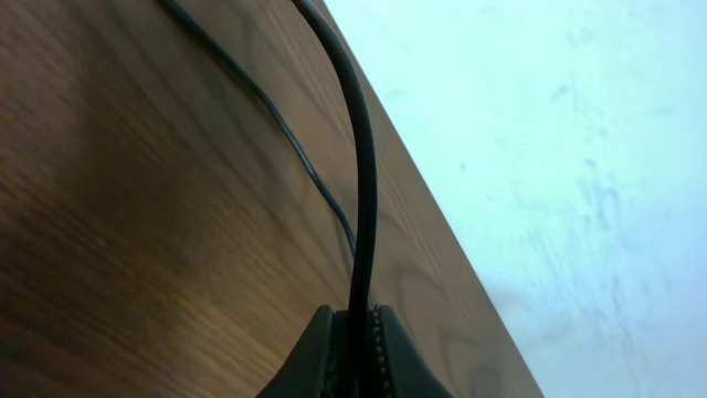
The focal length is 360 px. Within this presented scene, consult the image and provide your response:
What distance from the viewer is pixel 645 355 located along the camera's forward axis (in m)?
0.435

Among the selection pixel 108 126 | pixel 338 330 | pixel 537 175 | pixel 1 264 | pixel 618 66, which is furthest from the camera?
pixel 537 175

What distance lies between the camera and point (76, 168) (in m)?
0.143

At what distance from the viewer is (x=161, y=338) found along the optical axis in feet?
0.531

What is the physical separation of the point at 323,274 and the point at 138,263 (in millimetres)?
116

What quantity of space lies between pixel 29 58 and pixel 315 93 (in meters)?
0.154

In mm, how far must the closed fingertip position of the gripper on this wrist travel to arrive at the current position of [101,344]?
117

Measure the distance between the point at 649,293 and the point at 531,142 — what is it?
0.220 meters

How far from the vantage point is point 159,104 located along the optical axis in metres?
0.170

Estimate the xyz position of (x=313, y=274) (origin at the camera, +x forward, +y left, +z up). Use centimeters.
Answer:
(23.8, 2.9, -5.0)

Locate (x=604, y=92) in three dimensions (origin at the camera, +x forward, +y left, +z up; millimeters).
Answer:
(239, -167, 72)

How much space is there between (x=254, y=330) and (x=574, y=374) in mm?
558

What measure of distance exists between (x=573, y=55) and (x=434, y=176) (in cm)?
15.9

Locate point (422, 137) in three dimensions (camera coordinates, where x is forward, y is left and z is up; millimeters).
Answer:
(329, -60, 56)

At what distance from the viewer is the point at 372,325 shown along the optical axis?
0.084 metres

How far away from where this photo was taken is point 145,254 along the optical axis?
16.0 cm

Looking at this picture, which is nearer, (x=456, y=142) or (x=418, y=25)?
(x=418, y=25)

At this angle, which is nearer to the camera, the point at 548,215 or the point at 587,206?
the point at 587,206

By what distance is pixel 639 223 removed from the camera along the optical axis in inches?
11.91

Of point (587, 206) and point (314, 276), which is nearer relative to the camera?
point (314, 276)

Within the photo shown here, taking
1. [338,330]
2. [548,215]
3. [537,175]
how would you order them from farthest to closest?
[548,215], [537,175], [338,330]

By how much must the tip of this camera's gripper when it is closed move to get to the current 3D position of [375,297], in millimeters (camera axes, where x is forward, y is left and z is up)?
(192, -16, -45)

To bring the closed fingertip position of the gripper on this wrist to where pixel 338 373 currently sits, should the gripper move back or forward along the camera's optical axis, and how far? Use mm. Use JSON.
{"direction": "back", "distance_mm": 23}

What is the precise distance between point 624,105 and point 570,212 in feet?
0.369

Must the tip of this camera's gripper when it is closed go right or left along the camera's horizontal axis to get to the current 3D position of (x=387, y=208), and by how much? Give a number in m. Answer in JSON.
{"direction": "right", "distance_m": 0.027}

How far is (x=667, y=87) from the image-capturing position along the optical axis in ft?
0.731

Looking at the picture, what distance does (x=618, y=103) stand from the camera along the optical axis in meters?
0.240
